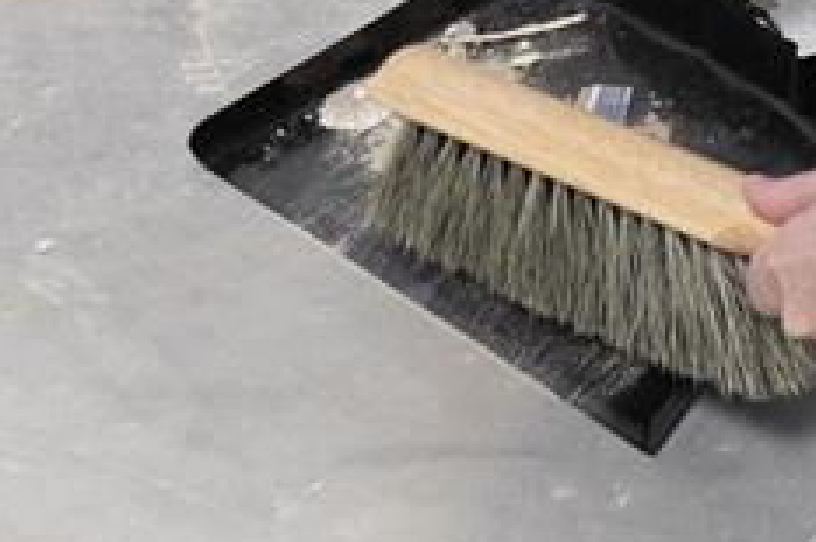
1. The black plastic dustpan is how far from the camera?
~6.6 feet
2. Give an estimate of the overall length of the plaster debris @ (509, 33).
~0.3 feet
3. what is distance of the hand brush to the camera
~6.0 feet
